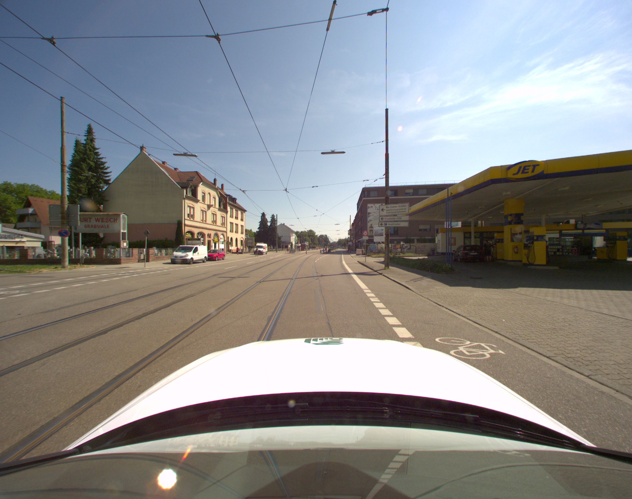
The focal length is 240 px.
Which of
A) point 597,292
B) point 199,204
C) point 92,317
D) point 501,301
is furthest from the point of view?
point 199,204

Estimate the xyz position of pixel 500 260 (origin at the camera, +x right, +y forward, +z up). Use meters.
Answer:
(14.09, 18.47, -0.93)

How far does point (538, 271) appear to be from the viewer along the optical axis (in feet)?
40.7

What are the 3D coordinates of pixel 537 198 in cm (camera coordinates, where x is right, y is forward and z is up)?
(1575, 1718, 358)

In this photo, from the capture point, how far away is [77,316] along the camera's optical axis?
5.39 meters

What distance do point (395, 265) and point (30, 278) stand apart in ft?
71.4

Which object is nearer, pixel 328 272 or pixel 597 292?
pixel 597 292

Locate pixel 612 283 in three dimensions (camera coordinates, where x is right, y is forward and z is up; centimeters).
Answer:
(1066, 863, -128)

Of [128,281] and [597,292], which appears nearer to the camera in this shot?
[597,292]

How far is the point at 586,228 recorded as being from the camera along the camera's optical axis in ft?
84.3

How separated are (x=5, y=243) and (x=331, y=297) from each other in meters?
38.0

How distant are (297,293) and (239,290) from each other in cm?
225

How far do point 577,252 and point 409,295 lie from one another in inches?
1221

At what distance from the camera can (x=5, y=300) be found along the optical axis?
22.5 feet

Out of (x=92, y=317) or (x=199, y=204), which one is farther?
(x=199, y=204)

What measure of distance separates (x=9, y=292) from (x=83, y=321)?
259 inches

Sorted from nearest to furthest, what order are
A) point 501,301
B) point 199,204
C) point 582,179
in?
1. point 501,301
2. point 582,179
3. point 199,204

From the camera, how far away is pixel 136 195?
3586 cm

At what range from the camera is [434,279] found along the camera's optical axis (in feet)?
35.7

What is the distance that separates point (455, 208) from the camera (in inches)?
848

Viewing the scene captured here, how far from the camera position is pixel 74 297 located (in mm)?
7250

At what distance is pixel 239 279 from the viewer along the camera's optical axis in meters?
11.3

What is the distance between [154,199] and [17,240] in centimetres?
1426
